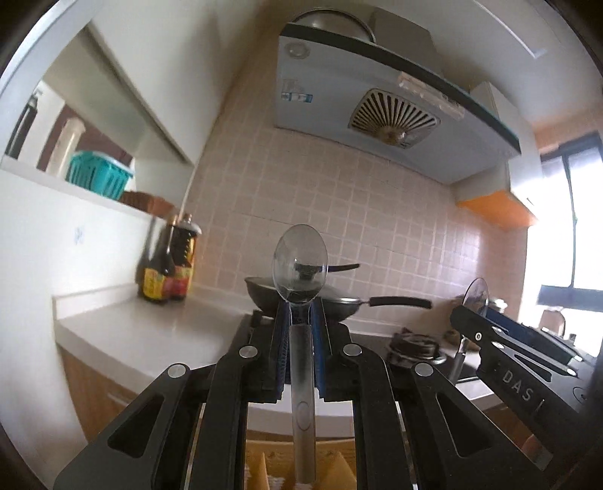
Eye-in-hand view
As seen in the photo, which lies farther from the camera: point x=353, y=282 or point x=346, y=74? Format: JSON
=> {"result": "point x=353, y=282"}
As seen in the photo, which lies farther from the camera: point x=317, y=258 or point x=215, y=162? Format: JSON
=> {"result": "point x=215, y=162"}
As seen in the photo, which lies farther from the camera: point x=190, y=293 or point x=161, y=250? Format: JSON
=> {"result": "point x=190, y=293"}
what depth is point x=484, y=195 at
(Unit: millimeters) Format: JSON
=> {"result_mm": 782}
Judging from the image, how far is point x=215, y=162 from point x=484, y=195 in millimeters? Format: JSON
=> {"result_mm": 1181}
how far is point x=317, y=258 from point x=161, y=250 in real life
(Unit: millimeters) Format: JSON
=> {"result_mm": 620}
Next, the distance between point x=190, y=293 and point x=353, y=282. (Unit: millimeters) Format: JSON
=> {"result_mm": 631}
